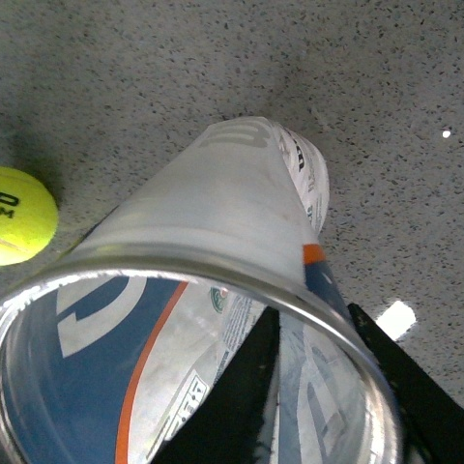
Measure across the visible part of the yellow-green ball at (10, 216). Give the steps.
Physical size ≈ 6.4 cm
Edges: (10, 168), (10, 264)
Apparent size = 264 − 168 = 96 px
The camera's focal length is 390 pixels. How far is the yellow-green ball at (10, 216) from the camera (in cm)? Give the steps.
Depth = focal length × physical size ÷ apparent size = 390 × 6.4 ÷ 96 = 26.0 cm
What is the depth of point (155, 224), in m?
0.084
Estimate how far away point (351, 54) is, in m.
0.230
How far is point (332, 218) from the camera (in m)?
0.266
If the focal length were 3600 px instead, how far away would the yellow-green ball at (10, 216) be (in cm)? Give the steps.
Depth = focal length × physical size ÷ apparent size = 3600 × 6.4 ÷ 96 = 240.0 cm
